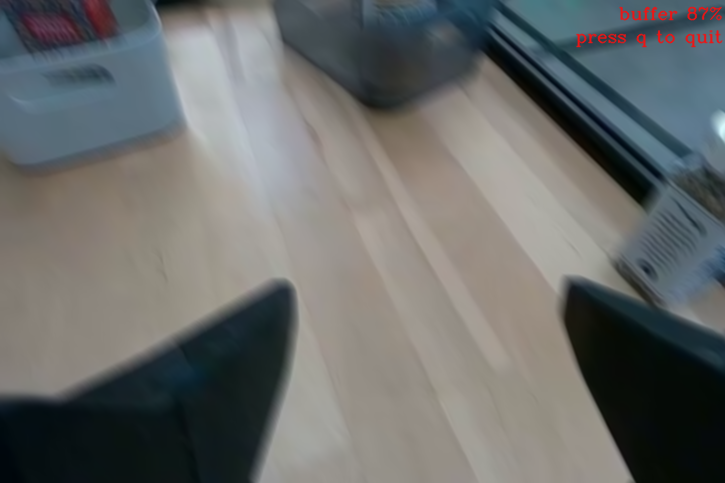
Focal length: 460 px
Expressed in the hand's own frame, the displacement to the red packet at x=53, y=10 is 10.9 inches left, 3.7 inches up and 12.1 inches forward.
